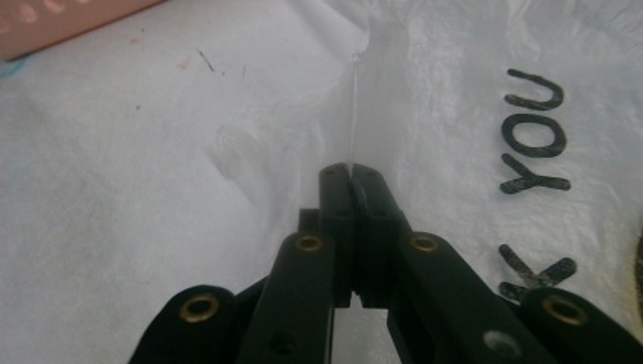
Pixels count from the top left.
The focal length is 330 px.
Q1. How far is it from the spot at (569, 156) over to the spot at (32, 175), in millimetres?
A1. 244 millimetres.

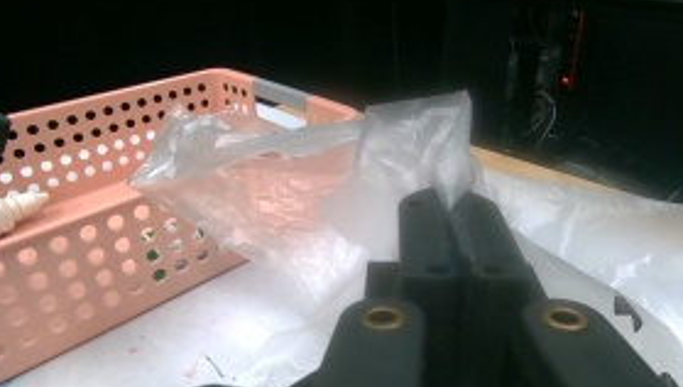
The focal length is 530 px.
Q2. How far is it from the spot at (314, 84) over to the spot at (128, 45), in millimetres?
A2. 507 millimetres.

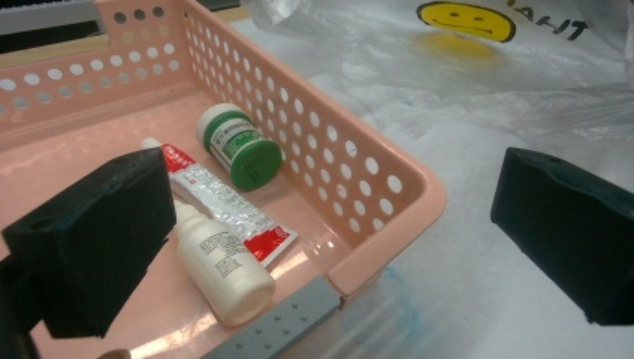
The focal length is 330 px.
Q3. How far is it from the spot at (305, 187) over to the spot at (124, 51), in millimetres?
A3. 201 millimetres.

